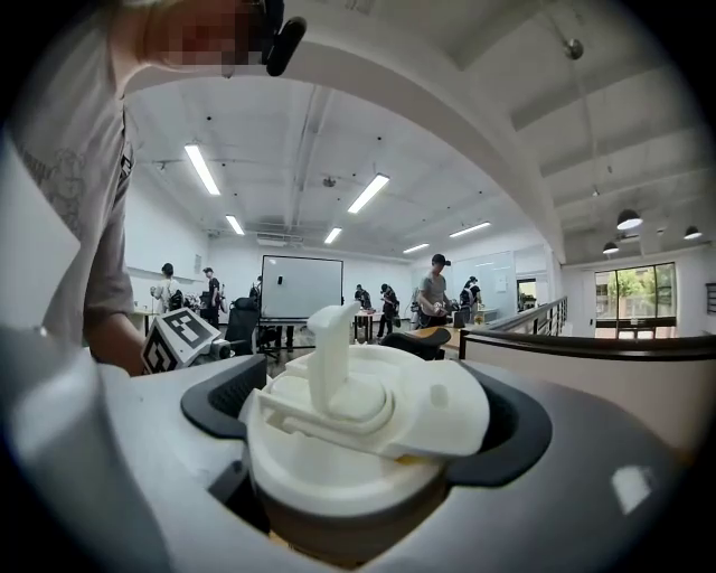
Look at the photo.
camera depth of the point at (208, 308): 12 ft
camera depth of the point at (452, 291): 18 ft
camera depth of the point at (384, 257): 20 ft
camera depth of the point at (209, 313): 12 ft
